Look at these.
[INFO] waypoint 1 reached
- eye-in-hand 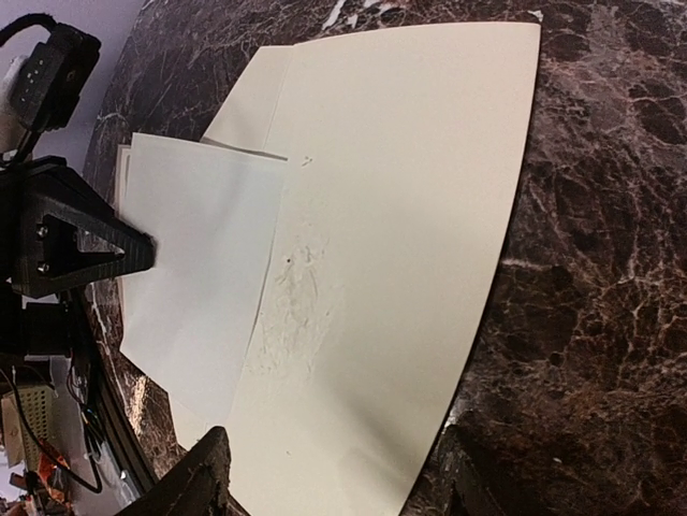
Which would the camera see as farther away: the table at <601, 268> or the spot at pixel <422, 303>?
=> The spot at pixel <422, 303>
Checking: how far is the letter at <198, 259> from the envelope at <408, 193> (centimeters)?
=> Around 10.8 centimeters
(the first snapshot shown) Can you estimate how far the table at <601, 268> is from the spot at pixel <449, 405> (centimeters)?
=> Around 5.6 centimeters
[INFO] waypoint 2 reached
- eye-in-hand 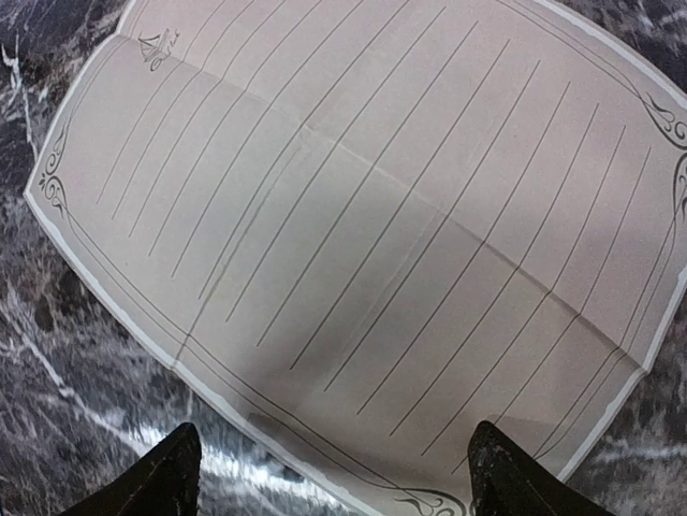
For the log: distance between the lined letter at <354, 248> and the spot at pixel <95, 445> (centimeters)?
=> Around 13.9 centimeters
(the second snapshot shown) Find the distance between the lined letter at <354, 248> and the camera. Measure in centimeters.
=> Around 10.5 centimeters
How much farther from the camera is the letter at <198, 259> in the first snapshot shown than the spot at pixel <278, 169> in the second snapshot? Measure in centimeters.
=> 6.0 centimeters
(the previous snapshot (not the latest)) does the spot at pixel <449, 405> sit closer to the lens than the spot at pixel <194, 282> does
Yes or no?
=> Yes
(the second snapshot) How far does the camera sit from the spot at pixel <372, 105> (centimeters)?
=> Around 10.5 centimeters
